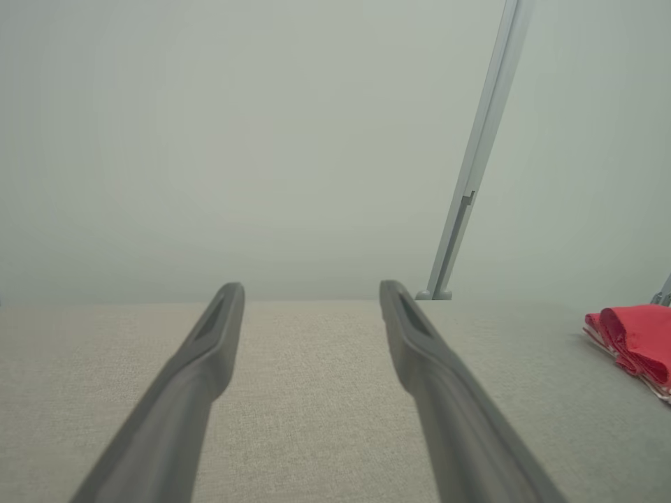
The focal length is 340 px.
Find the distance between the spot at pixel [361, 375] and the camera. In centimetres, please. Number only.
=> 32.1
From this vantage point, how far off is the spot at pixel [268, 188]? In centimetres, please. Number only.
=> 67.1
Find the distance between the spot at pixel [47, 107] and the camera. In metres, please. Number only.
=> 0.509
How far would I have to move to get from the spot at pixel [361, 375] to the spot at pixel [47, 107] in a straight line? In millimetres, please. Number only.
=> 616
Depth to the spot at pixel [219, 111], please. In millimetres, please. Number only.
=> 596
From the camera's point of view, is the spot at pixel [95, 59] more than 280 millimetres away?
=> Yes.
